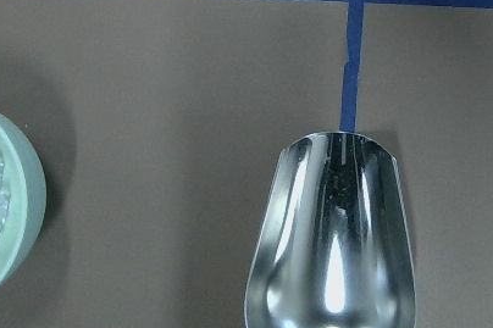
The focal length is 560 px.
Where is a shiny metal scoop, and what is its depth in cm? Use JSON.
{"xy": [331, 268], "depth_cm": 33.1}
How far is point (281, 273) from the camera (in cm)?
33.4
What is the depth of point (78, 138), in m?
0.382
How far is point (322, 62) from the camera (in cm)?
36.6
